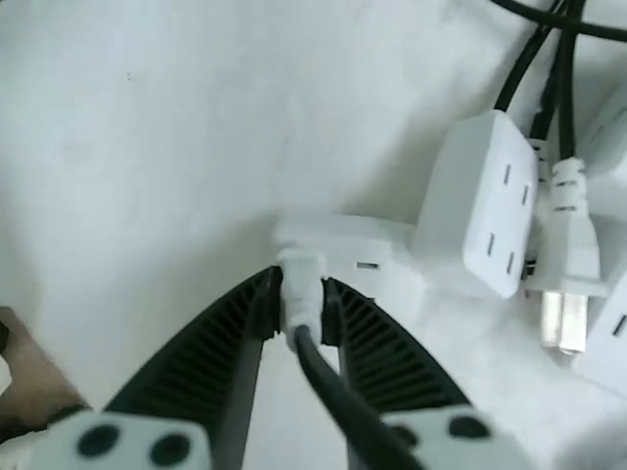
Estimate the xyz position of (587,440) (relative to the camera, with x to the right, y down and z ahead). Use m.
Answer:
(0.088, 0.067, 0.140)

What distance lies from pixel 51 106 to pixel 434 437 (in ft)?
0.46

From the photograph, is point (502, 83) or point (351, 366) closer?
point (351, 366)

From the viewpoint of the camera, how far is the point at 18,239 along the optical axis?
0.483 ft

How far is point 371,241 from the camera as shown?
0.448 feet

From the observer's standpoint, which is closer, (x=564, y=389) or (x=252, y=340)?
(x=252, y=340)

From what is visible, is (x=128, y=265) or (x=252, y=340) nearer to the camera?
(x=252, y=340)

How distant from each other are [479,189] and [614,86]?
0.05m

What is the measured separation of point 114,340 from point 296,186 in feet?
0.27

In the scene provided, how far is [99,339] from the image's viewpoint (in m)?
0.15

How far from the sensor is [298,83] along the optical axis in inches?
5.24

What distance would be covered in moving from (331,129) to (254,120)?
2.4 centimetres

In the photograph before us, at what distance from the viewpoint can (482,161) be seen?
126 mm

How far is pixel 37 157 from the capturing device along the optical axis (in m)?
0.14

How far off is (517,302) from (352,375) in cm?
7.0

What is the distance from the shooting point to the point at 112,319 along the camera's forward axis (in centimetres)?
14.9

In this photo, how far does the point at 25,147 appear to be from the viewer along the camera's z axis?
142 millimetres

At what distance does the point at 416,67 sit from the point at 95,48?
0.319 feet

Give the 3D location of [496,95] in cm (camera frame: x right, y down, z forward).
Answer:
(5.4, -3.8, 12.9)

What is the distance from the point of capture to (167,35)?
0.13 meters

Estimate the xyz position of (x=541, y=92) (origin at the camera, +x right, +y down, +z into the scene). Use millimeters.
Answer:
(67, -39, 129)
